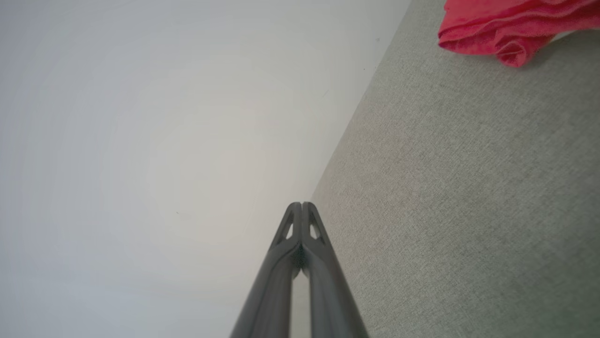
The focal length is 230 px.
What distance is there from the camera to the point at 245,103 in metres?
0.602

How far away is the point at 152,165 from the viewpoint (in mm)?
614

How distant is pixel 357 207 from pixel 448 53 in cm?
17.7

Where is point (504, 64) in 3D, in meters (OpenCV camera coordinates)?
(0.135, -0.068, 0.147)

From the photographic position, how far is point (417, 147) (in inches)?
8.13

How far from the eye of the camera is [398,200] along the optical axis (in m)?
0.213

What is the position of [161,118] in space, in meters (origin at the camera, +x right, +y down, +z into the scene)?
(-0.361, -0.128, 0.596)

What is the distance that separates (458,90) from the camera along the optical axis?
17.8 cm

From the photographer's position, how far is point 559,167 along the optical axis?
10.9cm

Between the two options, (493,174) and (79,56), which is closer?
(493,174)

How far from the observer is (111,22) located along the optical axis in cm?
44.9

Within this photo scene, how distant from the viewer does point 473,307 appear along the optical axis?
0.134 m

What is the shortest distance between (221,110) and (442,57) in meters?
0.527

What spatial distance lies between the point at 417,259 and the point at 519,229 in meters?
0.075

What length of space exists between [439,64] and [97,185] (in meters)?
0.777

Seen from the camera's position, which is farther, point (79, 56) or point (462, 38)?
point (79, 56)

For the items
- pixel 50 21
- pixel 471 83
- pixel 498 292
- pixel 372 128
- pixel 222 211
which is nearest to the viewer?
pixel 498 292

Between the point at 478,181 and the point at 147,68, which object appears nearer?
the point at 478,181

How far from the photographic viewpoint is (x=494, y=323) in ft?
0.399

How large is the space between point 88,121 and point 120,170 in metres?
0.136

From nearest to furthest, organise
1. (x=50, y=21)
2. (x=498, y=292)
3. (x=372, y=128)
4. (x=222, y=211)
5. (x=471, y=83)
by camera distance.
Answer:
(x=498, y=292) → (x=471, y=83) → (x=372, y=128) → (x=50, y=21) → (x=222, y=211)

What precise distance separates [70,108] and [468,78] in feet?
2.347

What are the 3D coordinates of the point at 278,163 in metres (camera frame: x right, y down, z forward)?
(-0.065, -0.013, 0.699)
